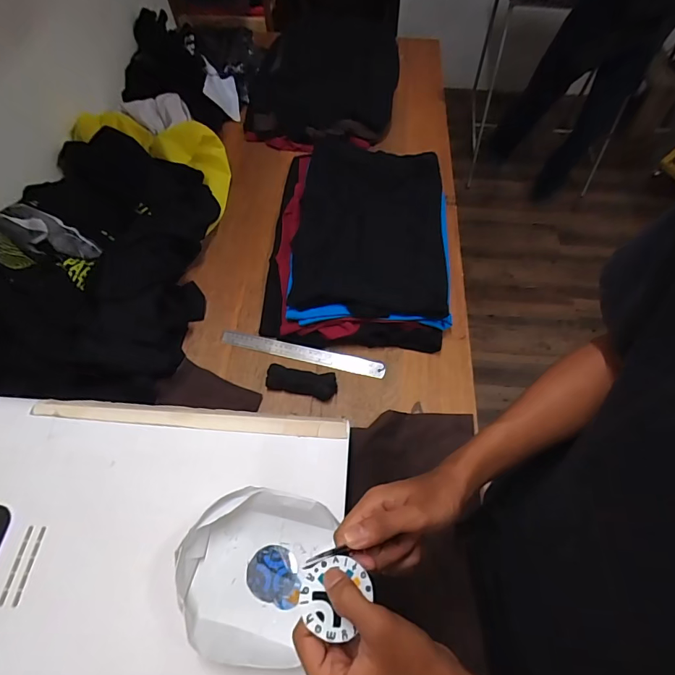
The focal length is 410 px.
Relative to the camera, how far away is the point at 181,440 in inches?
22.04

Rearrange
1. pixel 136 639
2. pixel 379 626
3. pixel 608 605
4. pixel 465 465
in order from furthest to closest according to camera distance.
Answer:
pixel 608 605 → pixel 136 639 → pixel 465 465 → pixel 379 626

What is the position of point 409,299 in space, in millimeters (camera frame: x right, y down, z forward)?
(143, -74, 802)

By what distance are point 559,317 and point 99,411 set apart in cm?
176.2

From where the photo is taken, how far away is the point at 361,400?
758 millimetres

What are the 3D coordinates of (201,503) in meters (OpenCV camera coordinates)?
(-0.169, 0.208, 0.520)

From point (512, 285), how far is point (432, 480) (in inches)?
66.45

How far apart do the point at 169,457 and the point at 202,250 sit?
0.520 meters

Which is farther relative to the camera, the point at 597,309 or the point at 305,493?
the point at 597,309

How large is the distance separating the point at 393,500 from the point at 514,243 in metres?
1.911

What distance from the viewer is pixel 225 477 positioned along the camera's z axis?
1.749ft

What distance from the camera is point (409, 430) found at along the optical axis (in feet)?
2.333

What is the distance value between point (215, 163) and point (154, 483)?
30.37 inches

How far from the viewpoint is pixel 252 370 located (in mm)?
792

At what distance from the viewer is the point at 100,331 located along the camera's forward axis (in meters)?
0.725

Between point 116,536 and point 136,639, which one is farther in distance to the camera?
point 116,536

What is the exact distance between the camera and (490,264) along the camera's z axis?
74.85 inches

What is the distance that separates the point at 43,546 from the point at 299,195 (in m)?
0.802

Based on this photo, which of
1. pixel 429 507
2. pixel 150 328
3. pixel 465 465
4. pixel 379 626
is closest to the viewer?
pixel 379 626

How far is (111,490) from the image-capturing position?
0.528 m

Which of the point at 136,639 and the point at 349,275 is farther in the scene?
the point at 349,275

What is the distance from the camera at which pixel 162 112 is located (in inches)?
42.39

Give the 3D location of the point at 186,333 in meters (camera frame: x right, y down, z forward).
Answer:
(-0.298, -0.006, 0.836)
